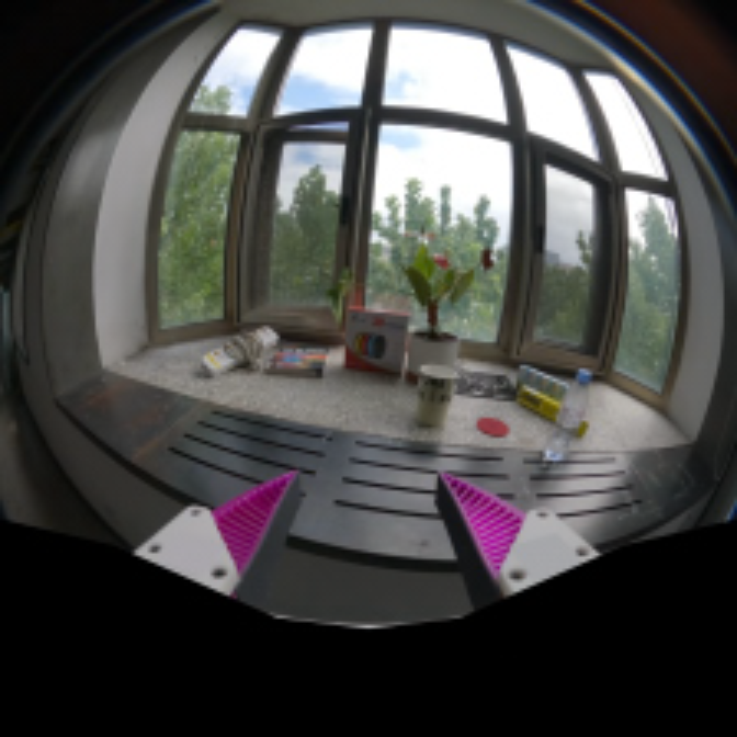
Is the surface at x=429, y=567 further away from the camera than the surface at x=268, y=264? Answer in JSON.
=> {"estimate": false}
